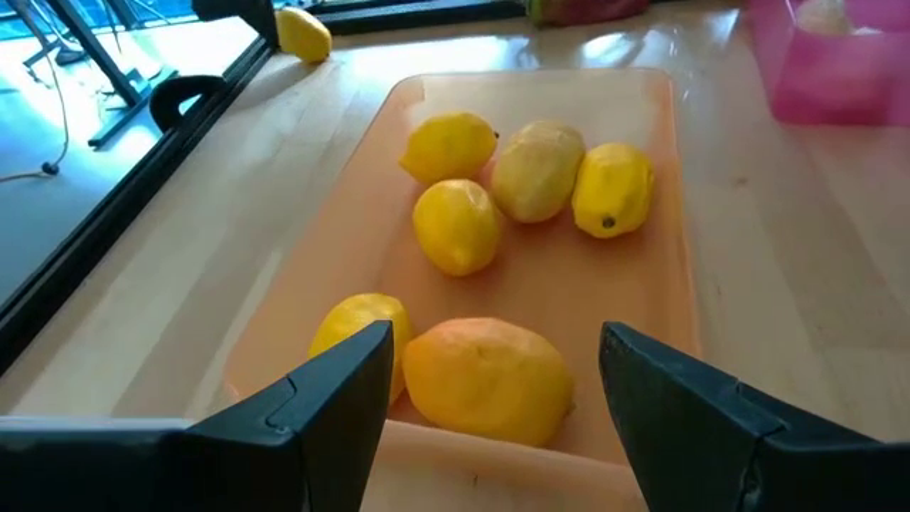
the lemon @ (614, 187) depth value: 257 mm.
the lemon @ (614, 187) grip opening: 43 mm.
